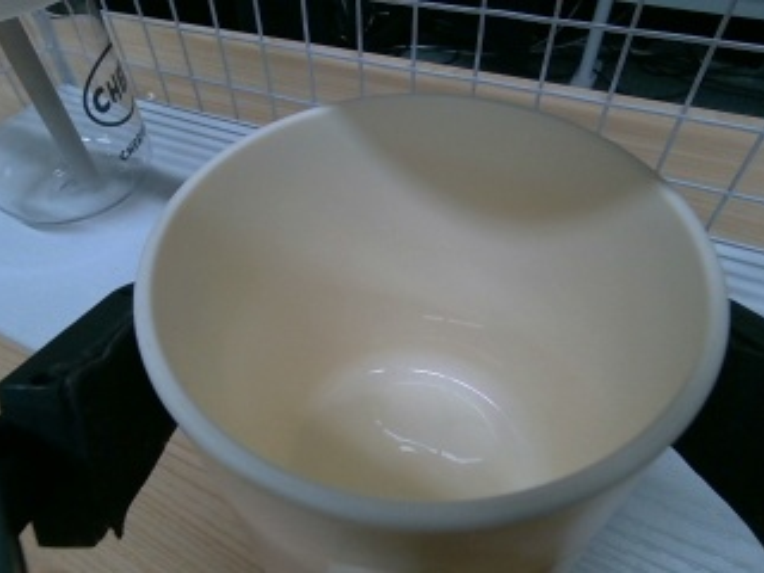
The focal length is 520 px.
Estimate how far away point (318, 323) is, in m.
0.126
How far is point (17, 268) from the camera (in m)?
0.207
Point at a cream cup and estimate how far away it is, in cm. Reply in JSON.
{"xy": [426, 323], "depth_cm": 13.7}
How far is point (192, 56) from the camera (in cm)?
35.9
